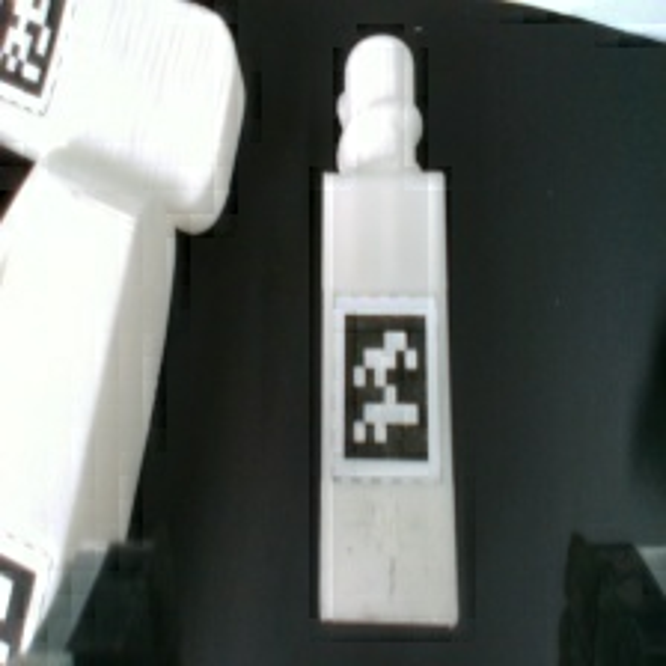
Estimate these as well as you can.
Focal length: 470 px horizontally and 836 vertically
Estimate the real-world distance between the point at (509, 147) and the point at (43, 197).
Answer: Just about 13.4 centimeters.
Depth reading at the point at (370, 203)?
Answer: 11.8 centimeters, roughly.
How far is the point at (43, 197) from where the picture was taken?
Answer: Looks like 12.0 centimeters.
